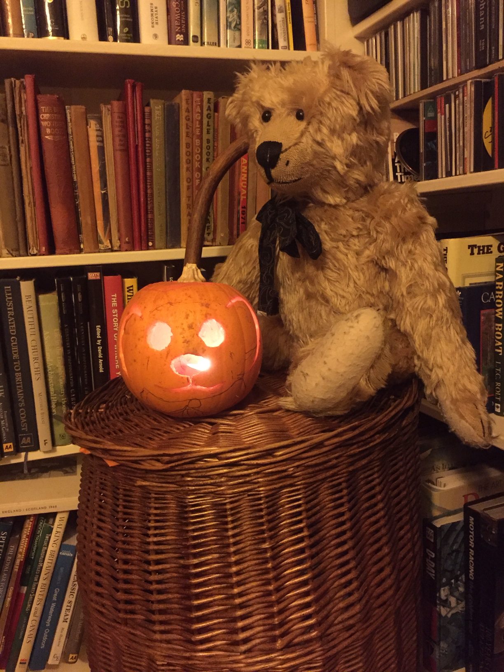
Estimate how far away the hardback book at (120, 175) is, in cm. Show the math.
Edges: (117, 100), (126, 250)
Actual size ≈ 28.0 cm
Size in pixels = sqrt((126 - 117)^2 + (250 - 100)^2) = 150 px
Focal length ≈ 480 px
Depth = focal length * actual size / size in pixels = 480 * 28.0 / 150 = 89.6 cm
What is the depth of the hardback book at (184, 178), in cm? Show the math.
Edges: (183, 90), (185, 246)
Actual size ≈ 30.1 cm
Size in pixels = sqrt((185 - 183)^2 + (246 - 90)^2) = 156 px
Depth = focal length * actual size / size in pixels = 480 * 30.1 / 156 = 92.6 cm
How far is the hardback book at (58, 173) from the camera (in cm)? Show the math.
Edges: (49, 94), (67, 253)
Actual size ≈ 28.6 cm
Size in pixels = sqrt((67 - 49)^2 + (253 - 94)^2) = 160 px
Depth = focal length * actual size / size in pixels = 480 * 28.6 / 160 = 85.8 cm
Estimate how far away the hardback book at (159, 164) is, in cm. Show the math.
Edges: (156, 99), (160, 248)
Actual size ≈ 28.4 cm
Size in pixels = sqrt((160 - 156)^2 + (248 - 99)^2) = 149 px
Depth = focal length * actual size / size in pixels = 480 * 28.4 / 149 = 91.5 cm
